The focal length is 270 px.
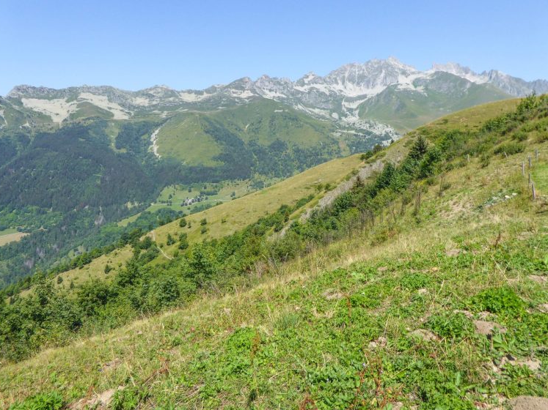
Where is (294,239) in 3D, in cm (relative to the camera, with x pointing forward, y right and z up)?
(5725, 432, -732)

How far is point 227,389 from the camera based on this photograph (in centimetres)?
622

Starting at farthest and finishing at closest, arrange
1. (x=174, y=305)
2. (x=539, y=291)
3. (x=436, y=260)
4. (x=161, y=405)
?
(x=174, y=305)
(x=436, y=260)
(x=539, y=291)
(x=161, y=405)

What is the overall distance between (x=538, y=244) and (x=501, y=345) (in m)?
6.70

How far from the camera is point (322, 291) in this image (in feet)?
34.4

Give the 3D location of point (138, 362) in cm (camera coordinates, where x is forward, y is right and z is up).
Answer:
(814, -401, -466)

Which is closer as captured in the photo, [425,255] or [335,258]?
[425,255]

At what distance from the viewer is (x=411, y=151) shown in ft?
243

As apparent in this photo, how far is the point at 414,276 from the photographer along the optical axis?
9545 mm

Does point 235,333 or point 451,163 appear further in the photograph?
point 451,163

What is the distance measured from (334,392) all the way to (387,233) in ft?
58.1

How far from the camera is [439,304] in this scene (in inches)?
301

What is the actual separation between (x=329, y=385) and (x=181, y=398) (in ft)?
11.0

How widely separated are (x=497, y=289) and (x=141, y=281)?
78109mm

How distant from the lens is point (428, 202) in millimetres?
28129

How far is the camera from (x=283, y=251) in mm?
47829

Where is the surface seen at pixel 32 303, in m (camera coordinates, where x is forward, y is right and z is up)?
(50.69, -44.32, -18.18)

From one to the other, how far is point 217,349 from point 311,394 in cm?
329

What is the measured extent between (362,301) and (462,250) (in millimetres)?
5420

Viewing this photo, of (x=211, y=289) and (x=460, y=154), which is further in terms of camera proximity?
(x=460, y=154)

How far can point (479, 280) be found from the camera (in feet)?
27.7

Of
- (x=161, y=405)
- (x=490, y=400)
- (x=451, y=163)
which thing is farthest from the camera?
(x=451, y=163)

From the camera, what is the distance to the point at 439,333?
6494 millimetres
